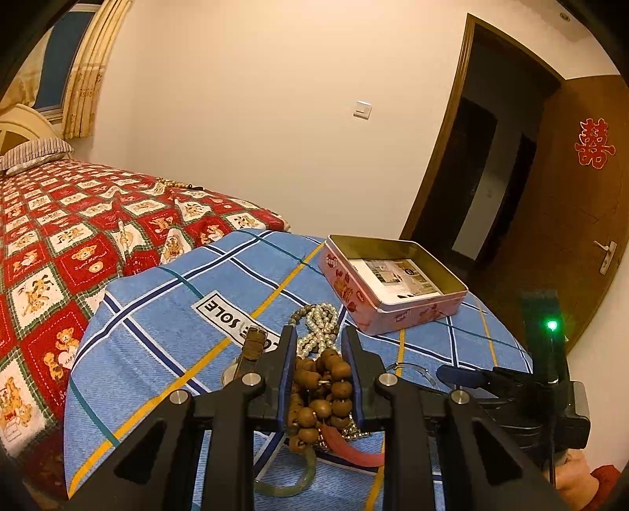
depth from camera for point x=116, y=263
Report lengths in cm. Around 22.1 centimeters.
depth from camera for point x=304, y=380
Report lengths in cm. Depth: 10.0 centimeters.
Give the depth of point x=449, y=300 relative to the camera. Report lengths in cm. Point x=449, y=300 sits about 30.6 centimeters away.
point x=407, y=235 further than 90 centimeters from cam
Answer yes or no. yes
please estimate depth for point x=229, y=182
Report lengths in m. I'd say 1.441 meters.
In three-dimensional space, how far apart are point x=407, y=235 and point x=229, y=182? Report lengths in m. Close to 1.173 meters.
